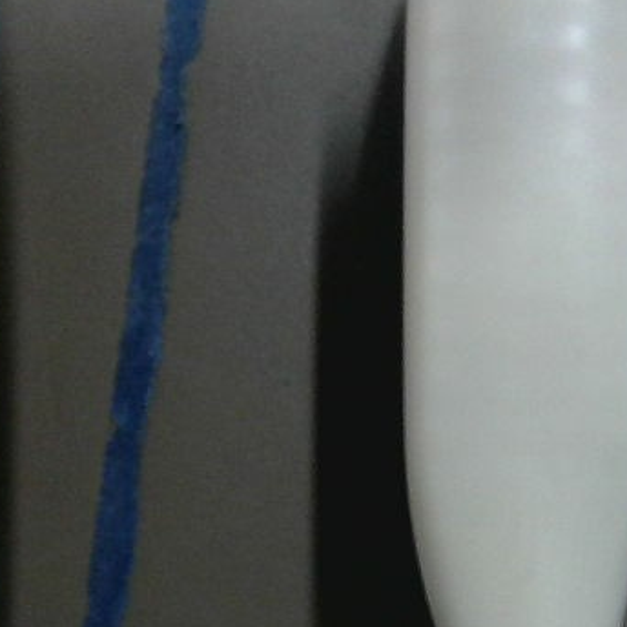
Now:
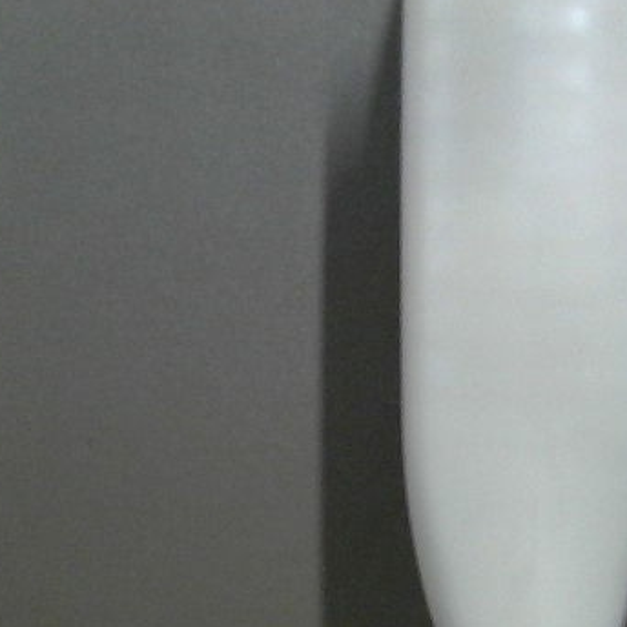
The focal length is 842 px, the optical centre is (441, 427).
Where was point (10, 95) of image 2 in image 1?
[226, 55]
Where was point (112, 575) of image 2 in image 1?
[304, 514]
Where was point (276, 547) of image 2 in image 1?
hidden
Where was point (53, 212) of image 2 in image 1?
[263, 166]
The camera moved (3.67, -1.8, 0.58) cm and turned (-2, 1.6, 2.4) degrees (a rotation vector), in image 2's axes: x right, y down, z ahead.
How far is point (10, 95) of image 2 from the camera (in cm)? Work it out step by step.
Same point in image 1: (226, 55)
Lens distortion: small
Corrected for the turn = (226, 55) rotated by (2, -1.6, -2.4) degrees = (181, 26)
Shift in x = 181 - 10 = 171 px
Pixels from centre = 181 - 441 = -260 px
Depth = (focal length * move right - pixels from centre * move ahead) / shift = (842 * 3.67 - (-260) * 0.58) / 171 = (3090.14 - (-150.8)) / 171 = 3240.94 / 171 = 19.0 cm
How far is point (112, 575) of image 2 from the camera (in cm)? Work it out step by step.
Same point in image 1: (304, 514)
Lens distortion: small
Corrected for the turn = (304, 514) rotated by (2, -1.6, -2.4) degrees = (283, 491)
Shift in x = 283 - 112 = 171 px
Pixels from centre = 283 - 441 = -158 px
Depth = (focal length * move right - pixels from centre * move ahead) / shift = (842 * 3.67 - (-158) * 0.58) / 171 = (3090.14 - (-91.64)) / 171 = 3181.78 / 171 = 18.6 cm
